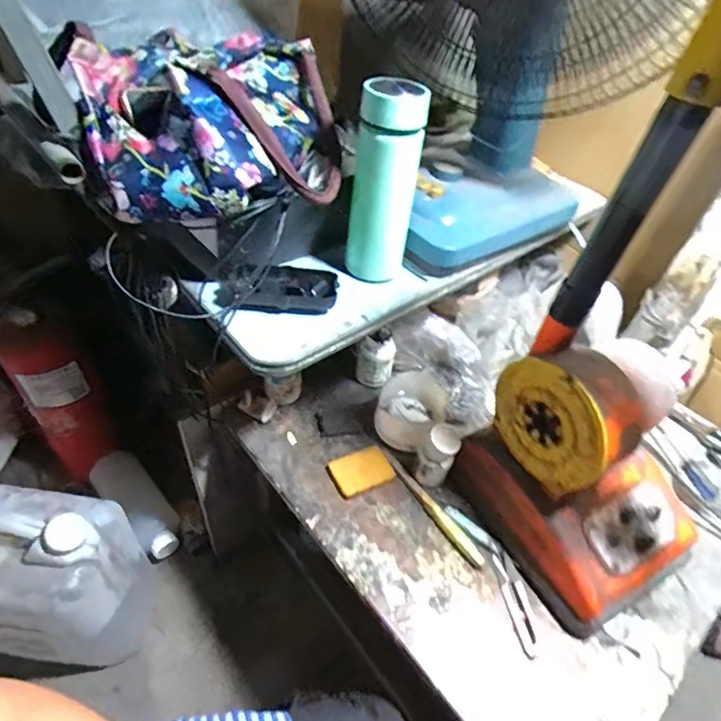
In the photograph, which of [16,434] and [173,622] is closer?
[173,622]

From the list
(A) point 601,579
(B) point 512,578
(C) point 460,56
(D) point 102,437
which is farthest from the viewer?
(D) point 102,437

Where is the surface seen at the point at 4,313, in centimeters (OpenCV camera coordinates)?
(-54.2, -7.1, 73.1)

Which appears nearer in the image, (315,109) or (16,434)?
(315,109)

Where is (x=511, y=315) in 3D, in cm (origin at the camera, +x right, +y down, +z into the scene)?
(21.7, -6.5, 69.0)

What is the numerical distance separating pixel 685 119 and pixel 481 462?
365 mm

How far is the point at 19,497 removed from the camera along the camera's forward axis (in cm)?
64.2

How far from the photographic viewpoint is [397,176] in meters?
0.489

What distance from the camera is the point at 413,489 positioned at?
1.907 feet

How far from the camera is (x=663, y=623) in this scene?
0.501 meters

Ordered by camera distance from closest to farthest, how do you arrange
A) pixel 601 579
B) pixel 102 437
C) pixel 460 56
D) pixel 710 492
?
1. pixel 601 579
2. pixel 710 492
3. pixel 460 56
4. pixel 102 437

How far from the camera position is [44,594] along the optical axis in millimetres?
566

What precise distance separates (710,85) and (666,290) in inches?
16.50

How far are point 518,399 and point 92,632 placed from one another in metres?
0.609

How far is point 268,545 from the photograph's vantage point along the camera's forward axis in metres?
0.827

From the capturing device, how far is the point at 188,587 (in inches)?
33.41

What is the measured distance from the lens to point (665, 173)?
0.343 metres

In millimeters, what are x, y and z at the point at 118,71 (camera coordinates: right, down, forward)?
(-214, -256, 425)

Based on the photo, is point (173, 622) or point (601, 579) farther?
point (173, 622)

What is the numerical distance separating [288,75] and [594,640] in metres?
0.654

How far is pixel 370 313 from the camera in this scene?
0.511 meters

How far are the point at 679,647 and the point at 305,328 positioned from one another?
19.77 inches

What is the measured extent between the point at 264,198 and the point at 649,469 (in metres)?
0.503
